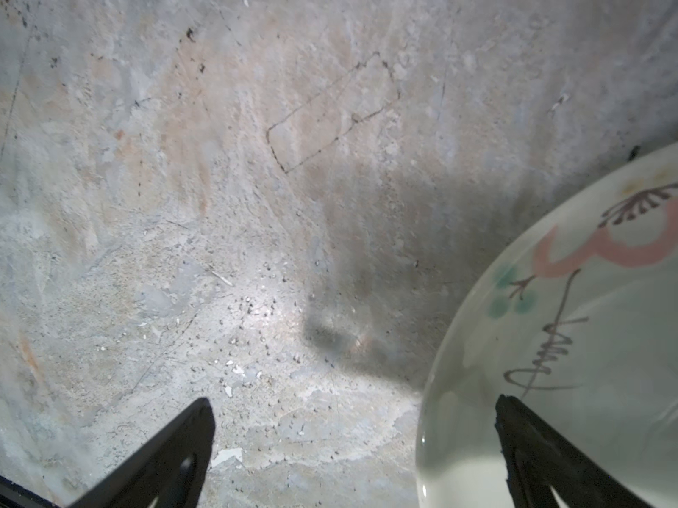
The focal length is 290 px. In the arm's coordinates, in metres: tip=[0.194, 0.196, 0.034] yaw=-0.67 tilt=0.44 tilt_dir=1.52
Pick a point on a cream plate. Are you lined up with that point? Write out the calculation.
Cream plate: at (595, 343)
Going straight down, the gripper lands at: (367, 369)
Offset right in the image ≈ 0.079 m
Offset up in the image ≈ 0.019 m
Image right, in the arm's axes = (cos(yaw), sin(yaw)) = (cos(-0.67), sin(-0.67)) = (0.784, -0.621)
Image up, in the arm's axes = (-sin(yaw), cos(yaw)) = (0.621, 0.784)
Move = offset right × image right + offset up × image up = 0.079 × (0.784, -0.621) + 0.019 × (0.621, 0.784) = (0.074, -0.034) m
New position = tip + move = (0.194, 0.196) + (0.074, -0.034) = (0.268, 0.162) m
Length of the move = √(0.074² + (-0.034)²) = 0.081 m
Lined up (within 0.02 m)? 0.081 ≥ 0.02, so no
